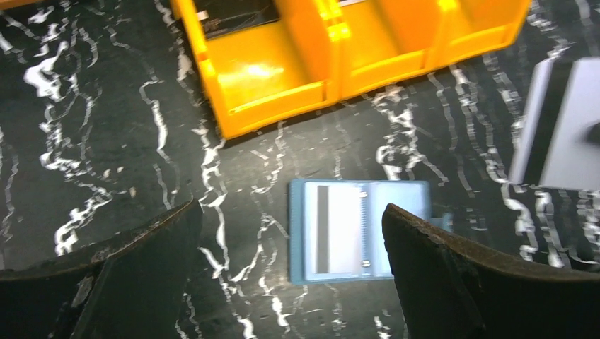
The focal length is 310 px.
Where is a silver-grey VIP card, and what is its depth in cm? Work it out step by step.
Location: (557, 153)
Opposite edges: (554, 61), (554, 187)
Apparent size = 187 − 61 = 126 px
Actual size ≈ 8.4 cm
Depth = focal length × actual size ÷ apparent size = 310 × 8.4 ÷ 126 = 20.7 cm
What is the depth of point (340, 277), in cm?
30.0
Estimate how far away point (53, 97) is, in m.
0.28
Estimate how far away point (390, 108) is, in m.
0.35
